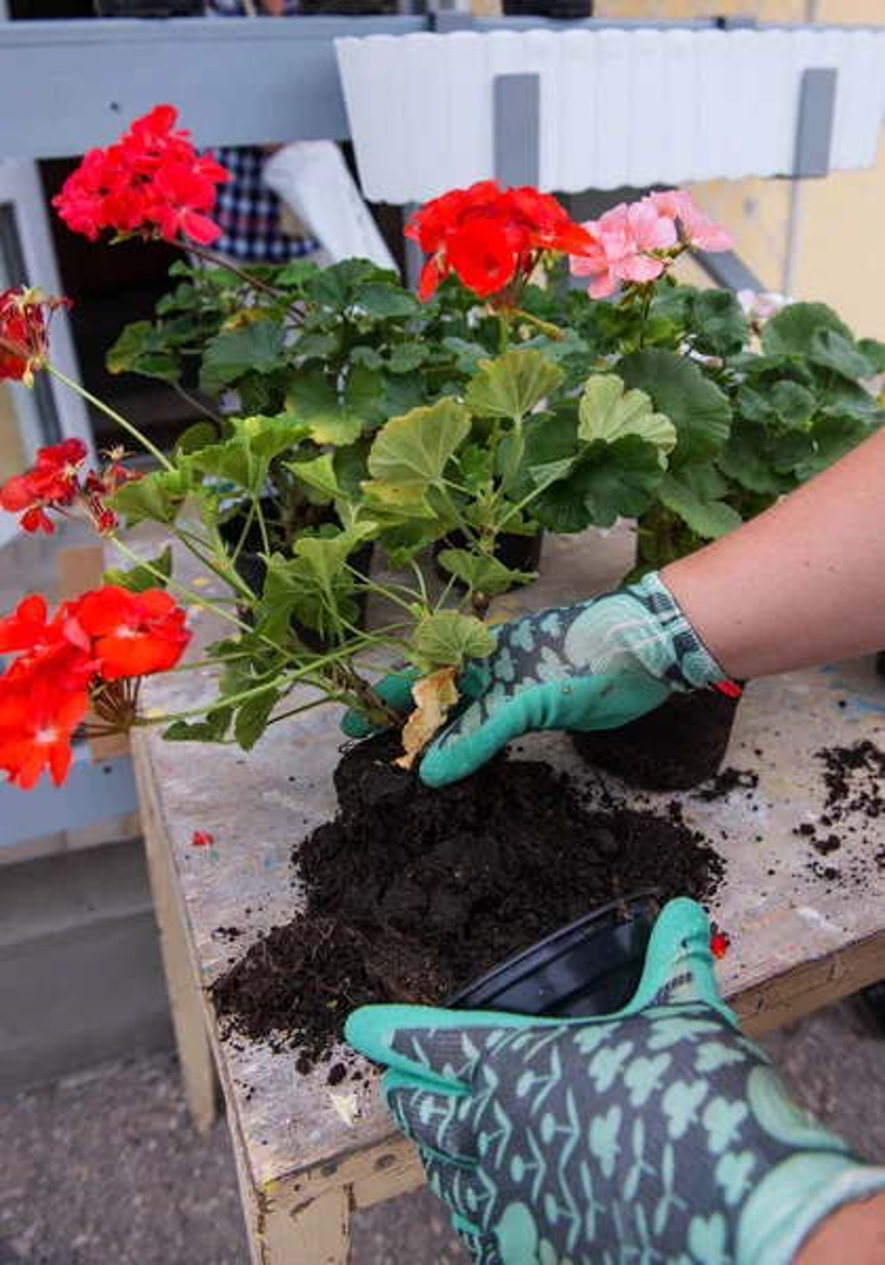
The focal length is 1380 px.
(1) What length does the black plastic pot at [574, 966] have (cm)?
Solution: About 12 centimeters.
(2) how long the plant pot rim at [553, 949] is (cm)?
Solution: About 12 centimeters.
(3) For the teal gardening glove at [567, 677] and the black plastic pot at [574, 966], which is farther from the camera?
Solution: The teal gardening glove.
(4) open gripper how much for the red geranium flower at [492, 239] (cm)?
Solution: About 11 centimeters.
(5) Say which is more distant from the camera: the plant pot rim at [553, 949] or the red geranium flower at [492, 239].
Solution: The red geranium flower.
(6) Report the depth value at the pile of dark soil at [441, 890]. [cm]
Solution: About 80 centimeters.
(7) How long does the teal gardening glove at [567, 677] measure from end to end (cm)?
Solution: About 23 centimeters.
